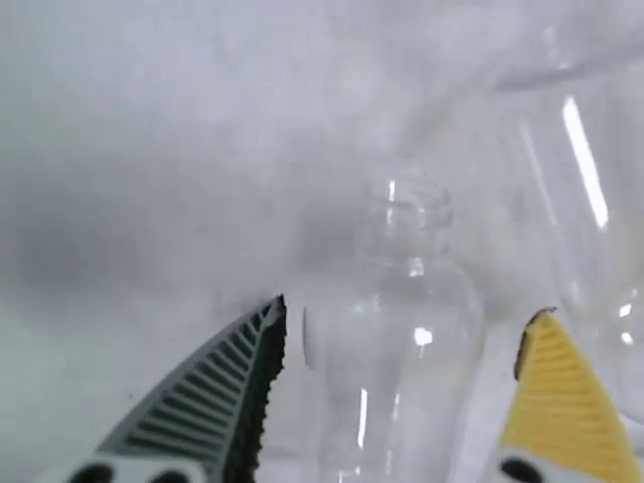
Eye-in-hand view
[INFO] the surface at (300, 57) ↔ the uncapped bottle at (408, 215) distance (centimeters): 4.8
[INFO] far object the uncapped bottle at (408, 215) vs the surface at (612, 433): uncapped bottle at (408, 215)
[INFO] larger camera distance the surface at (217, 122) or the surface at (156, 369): surface at (156, 369)
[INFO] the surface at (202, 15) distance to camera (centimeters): 10.1
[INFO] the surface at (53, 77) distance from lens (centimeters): 10.5
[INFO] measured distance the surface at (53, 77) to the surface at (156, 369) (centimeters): 8.6
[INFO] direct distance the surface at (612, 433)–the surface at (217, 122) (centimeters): 10.4
